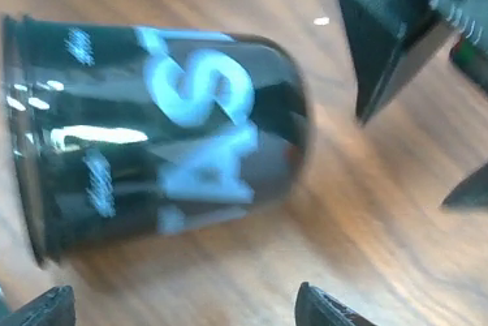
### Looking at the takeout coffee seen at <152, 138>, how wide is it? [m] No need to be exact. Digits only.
0.07

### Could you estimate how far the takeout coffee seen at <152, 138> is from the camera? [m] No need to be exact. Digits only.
0.15

